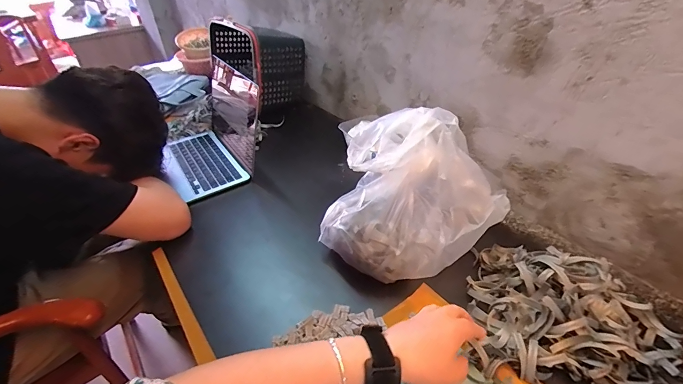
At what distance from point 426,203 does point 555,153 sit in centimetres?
22.3

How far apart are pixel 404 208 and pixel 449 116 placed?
0.172 meters

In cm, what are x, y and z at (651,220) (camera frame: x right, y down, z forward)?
(43.2, 4.0, 50.3)

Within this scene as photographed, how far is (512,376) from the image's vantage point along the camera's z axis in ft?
1.396

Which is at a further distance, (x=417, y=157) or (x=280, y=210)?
(x=280, y=210)

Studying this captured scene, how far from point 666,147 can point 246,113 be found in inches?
46.58

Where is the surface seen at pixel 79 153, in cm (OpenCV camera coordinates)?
(-48.8, -7.1, 63.0)

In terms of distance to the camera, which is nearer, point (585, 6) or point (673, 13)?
point (673, 13)

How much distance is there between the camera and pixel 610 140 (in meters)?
0.506

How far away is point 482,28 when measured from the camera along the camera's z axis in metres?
0.592

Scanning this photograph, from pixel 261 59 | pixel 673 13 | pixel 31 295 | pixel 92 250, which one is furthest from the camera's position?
pixel 261 59

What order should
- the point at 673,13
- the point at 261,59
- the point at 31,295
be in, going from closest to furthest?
the point at 673,13
the point at 31,295
the point at 261,59

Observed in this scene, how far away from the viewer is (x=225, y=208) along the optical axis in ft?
2.363

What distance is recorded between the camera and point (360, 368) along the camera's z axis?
328mm

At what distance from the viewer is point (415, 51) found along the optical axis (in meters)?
0.731

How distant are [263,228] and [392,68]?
1.519 ft

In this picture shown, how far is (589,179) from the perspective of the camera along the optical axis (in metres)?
0.549

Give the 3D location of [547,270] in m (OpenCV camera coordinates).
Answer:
(0.270, 0.103, 0.469)

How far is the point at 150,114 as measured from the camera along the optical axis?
2.301 feet

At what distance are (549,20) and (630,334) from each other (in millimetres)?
431

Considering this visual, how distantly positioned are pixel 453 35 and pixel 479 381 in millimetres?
558

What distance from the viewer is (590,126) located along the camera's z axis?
521 mm

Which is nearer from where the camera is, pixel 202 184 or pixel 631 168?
pixel 631 168
